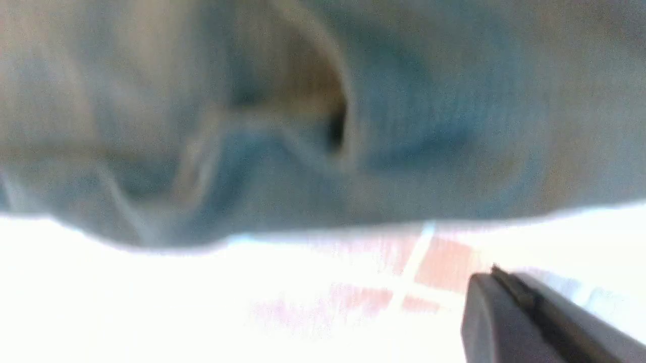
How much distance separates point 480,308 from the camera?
0.096 metres

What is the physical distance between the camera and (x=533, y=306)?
0.311 feet

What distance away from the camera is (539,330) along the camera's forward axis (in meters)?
0.090

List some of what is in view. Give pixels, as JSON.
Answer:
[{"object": "tablecloth", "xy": [444, 262]}]

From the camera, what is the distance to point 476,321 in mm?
97

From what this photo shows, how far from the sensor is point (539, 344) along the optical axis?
0.089m

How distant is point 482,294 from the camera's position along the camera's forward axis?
0.322ft

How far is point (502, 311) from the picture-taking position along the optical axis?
92mm

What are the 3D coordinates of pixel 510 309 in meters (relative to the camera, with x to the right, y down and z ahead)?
(0.036, 0.024, 0.094)

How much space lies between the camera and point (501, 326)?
3.49 inches
